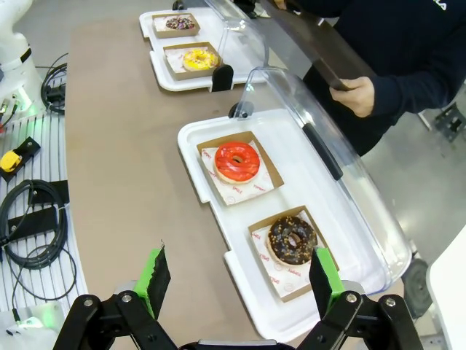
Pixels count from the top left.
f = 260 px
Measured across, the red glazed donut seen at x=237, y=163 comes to 0.09 m.
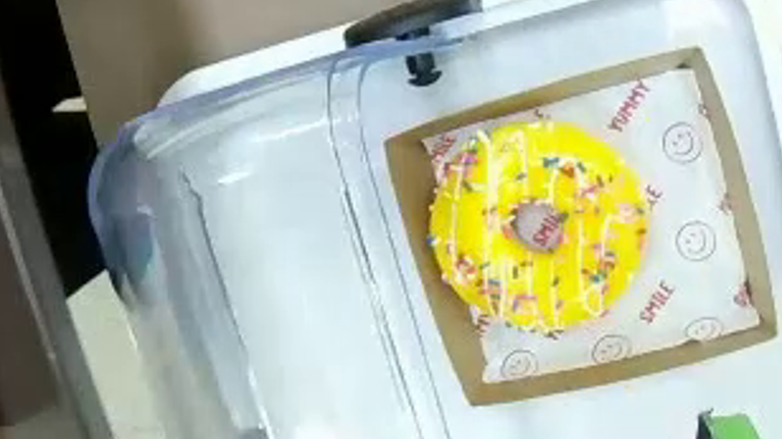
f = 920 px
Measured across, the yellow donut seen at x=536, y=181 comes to 0.09 m.
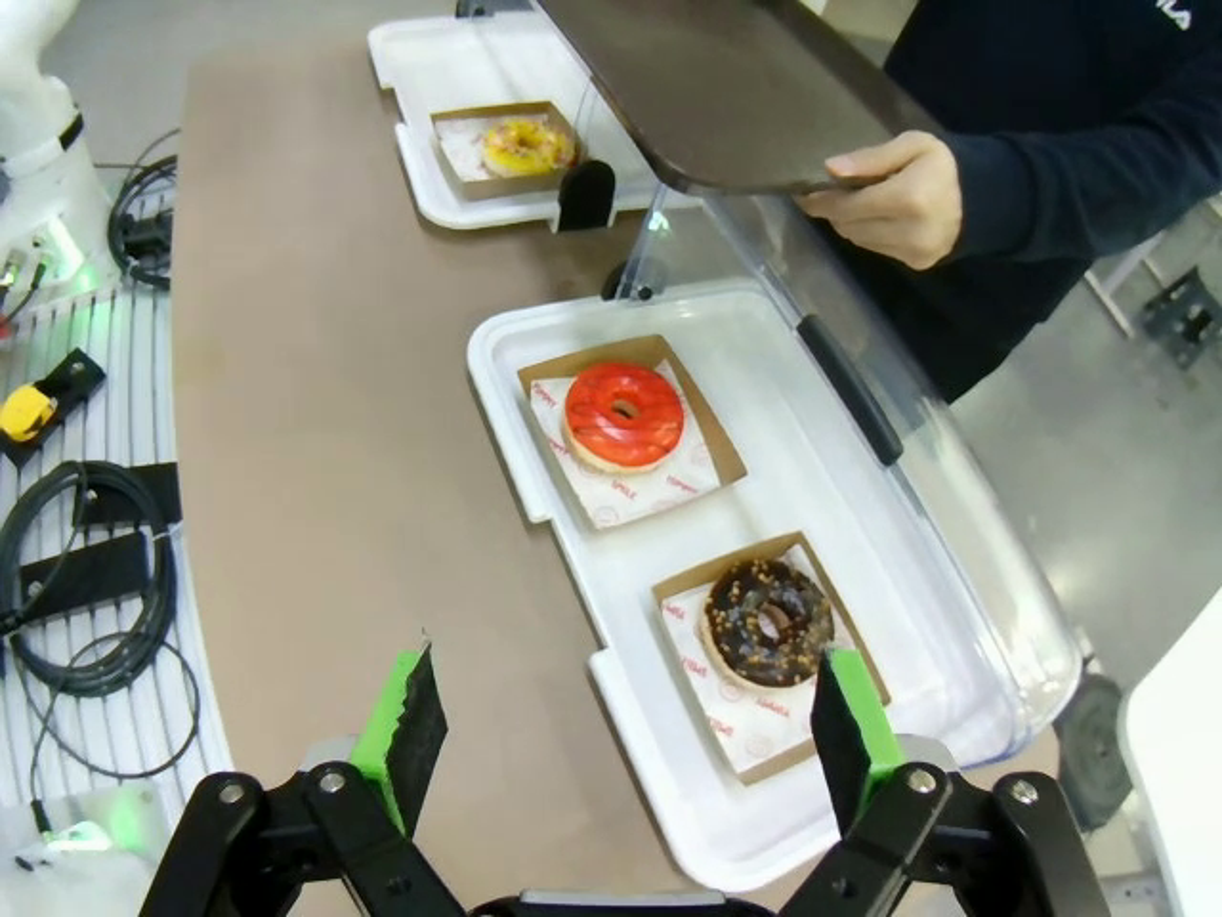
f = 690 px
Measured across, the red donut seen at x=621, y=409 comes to 0.09 m.
